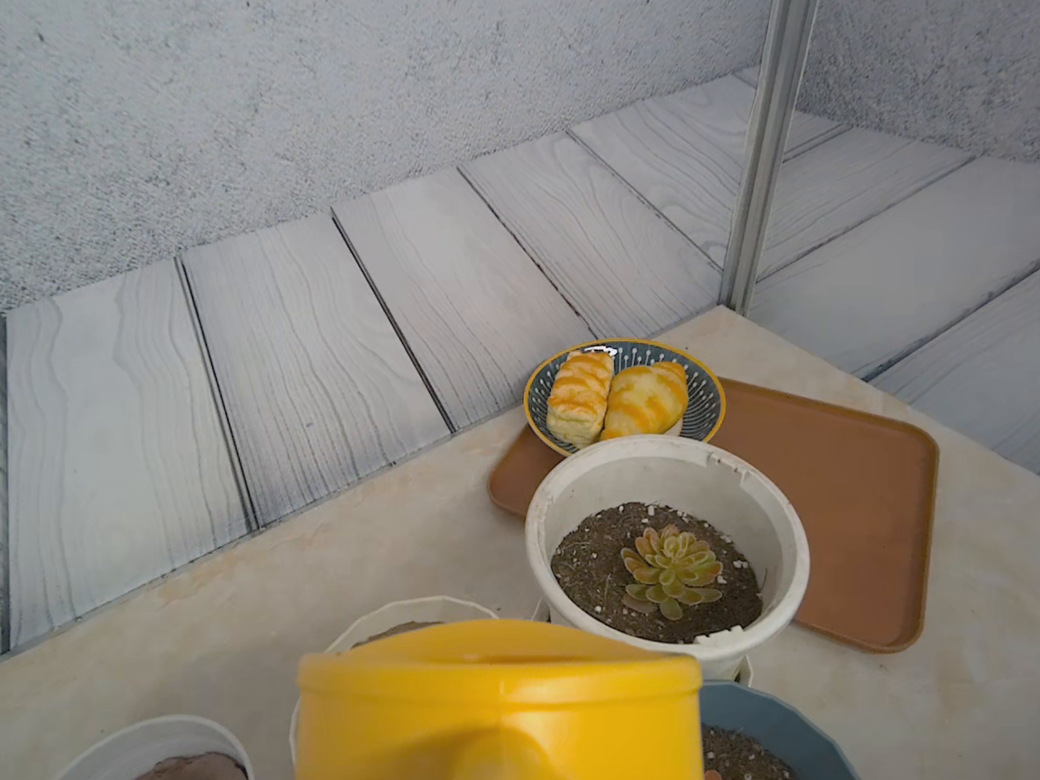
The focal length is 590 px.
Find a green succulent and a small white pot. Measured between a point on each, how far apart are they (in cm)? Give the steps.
Green succulent: at (677, 567), depth: about 37.3 cm
Small white pot: at (671, 472), depth: about 42.2 cm
Difference in the image plane: about 5.8 cm
Depth difference = 42.2 - 37.3 = 4.9 cm
Distance = sqrt(difference in the image plane^2 + depth difference^2) = sqrt(5.8^2 + 4.9^2) = 7.6 cm
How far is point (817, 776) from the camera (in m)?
0.30
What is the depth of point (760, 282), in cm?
76.9
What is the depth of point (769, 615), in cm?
31.9
